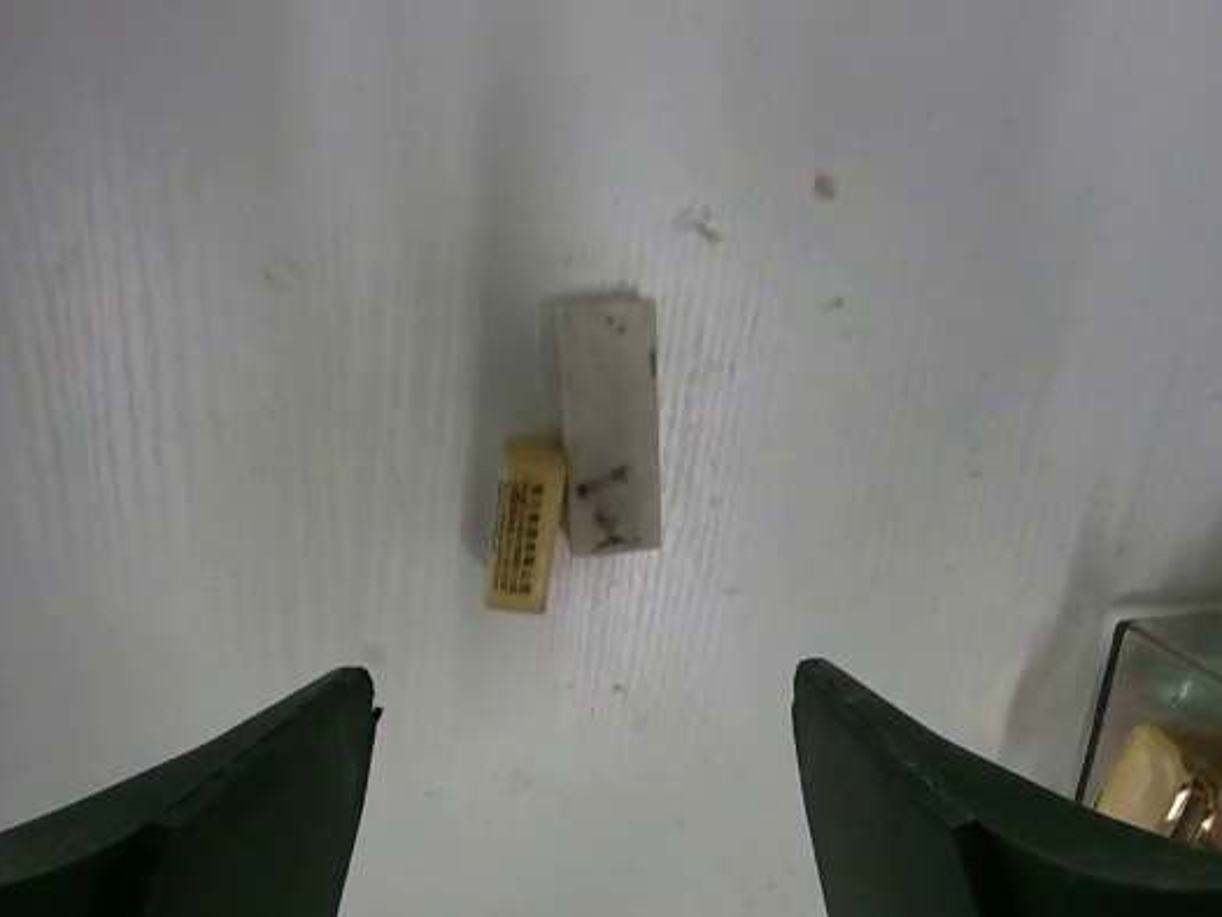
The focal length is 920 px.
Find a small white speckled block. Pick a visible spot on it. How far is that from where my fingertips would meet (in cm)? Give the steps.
Where the fingertips would meet: at (582, 684), depth ≈ 14.9 cm
Small white speckled block: at (606, 336), depth ≈ 18.7 cm
Forward = object depth - fingertip depth = 18.7 - 14.9 = 3.8 cm
Right of the fingertips ≈ 0.4 cm
Down from the fingertips ≈ -6.6 cm
Distance = √(forward² + right² + down²) = √(3.8² + 0.4² + (-6.6)²) = 7.6 cm
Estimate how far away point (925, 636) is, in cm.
24.2
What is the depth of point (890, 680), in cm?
24.5
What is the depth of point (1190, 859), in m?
0.069
